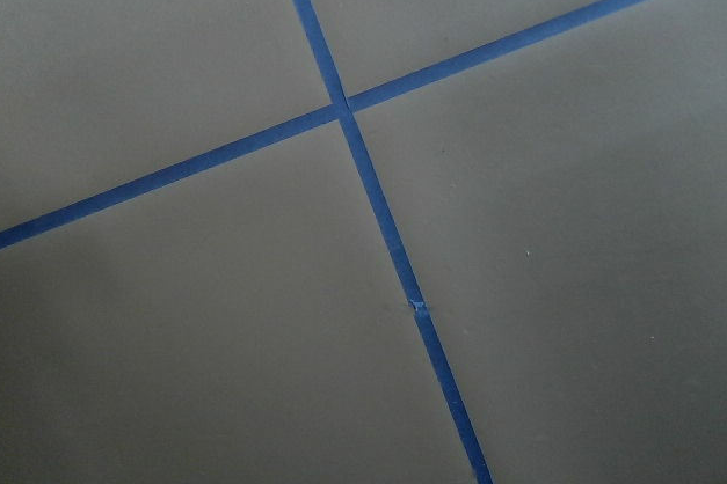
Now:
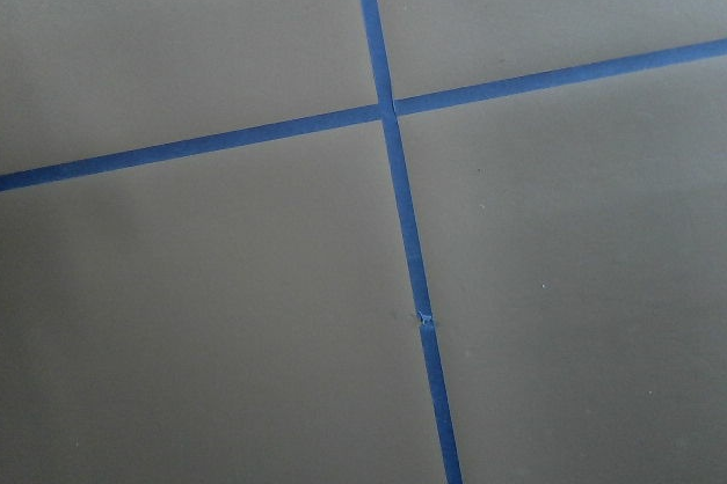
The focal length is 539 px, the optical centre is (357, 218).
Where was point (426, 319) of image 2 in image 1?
[418, 305]
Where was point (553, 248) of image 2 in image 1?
[530, 214]
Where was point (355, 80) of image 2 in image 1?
[305, 85]
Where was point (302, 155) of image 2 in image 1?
[266, 168]
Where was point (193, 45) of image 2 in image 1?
[139, 80]
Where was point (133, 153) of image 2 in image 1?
[101, 196]
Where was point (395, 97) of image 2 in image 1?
[348, 95]
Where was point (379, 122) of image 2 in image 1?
[336, 121]
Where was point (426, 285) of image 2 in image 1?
[412, 273]
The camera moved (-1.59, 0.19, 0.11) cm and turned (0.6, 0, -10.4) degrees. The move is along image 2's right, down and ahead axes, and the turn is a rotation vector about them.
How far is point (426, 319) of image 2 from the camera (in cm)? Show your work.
Match in image 1: (418, 305)
Lens distortion: small
With the camera's turn undone = (418, 305) rotated by (-0.6, 0, 10.4) degrees = (401, 320)
Disparity in x = 401 - 426 = -25 px
Pixels from centre = 401 - 357 = 44 px
Depth = (focal length * move right - pixels from centre * move ahead) / disparity = (539 * (-1.59) - 44 * 0.11) / (-25) = (-857.01 - 4.84) / (-25) = -861.85 / (-25) = 34.5 cm
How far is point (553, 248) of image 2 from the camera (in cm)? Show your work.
Match in image 1: (530, 214)
Lens distortion: small
With the camera's turn undone = (530, 214) rotated by (-0.6, 0, 10.4) degrees = (527, 251)
Disparity in x = 527 - 553 = -26 px
Pixels from centre = 527 - 357 = 170 px
Depth = (focal length * move right - pixels from centre * move ahead) / disparity = (539 * (-1.59) - 170 * 0.11) / (-26) = (-857.01 - 18.7) / (-26) = -875.71 / (-26) = 33.7 cm
